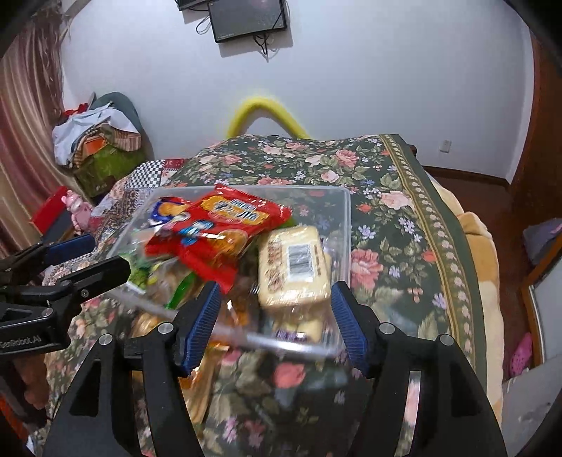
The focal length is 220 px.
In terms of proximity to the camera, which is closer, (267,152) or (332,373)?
(332,373)

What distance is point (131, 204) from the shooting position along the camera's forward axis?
78.3cm

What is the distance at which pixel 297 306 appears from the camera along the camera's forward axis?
0.505 feet

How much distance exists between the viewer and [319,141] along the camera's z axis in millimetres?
639

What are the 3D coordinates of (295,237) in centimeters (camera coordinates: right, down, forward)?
(1.8, 0.3, 18.9)

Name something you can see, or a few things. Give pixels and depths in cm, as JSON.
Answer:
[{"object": "snack bin", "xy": [346, 225], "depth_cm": 17.7}]

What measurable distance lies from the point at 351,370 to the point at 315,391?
0.117 ft

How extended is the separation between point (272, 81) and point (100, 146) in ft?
3.851

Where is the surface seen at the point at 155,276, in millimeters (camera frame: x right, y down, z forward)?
(-119, 43, 190)

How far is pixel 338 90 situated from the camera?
100.8 cm

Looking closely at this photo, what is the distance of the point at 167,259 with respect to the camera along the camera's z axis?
0.197m

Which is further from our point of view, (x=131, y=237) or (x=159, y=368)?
(x=131, y=237)

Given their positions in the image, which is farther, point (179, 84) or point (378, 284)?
point (179, 84)

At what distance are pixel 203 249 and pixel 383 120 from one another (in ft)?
4.489

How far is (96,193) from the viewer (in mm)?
1194

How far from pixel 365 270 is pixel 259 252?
0.386 ft

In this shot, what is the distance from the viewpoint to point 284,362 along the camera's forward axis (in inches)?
6.77

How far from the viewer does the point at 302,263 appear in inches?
6.71
